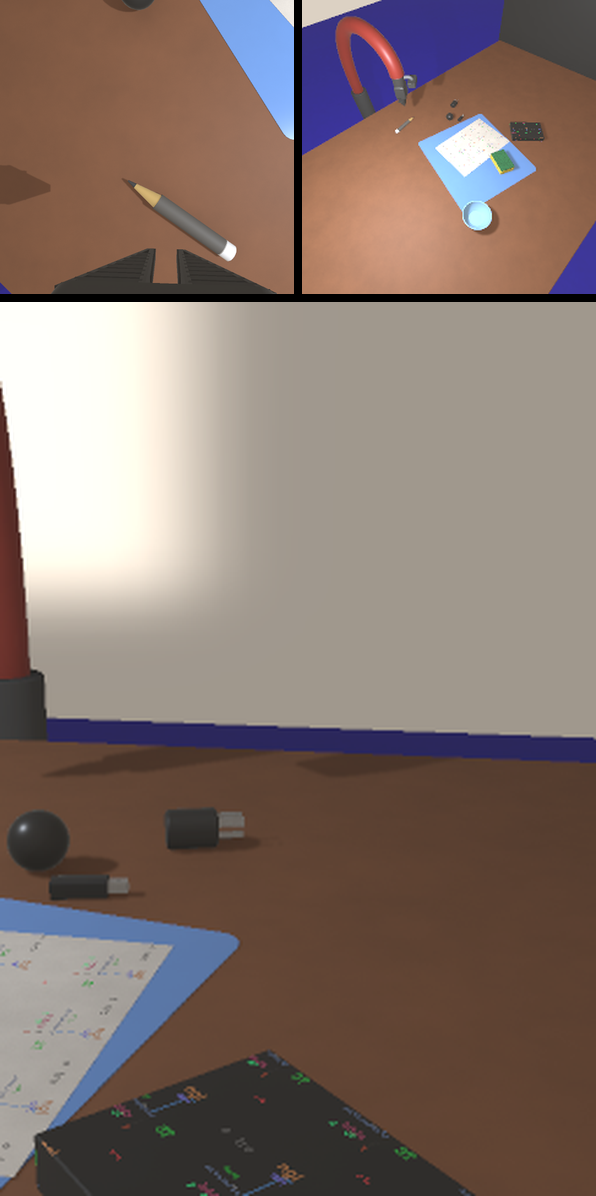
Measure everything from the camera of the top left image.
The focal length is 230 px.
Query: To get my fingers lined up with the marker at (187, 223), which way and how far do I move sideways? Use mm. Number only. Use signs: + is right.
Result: 20
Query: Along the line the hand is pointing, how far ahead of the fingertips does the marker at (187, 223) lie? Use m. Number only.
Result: 0.116
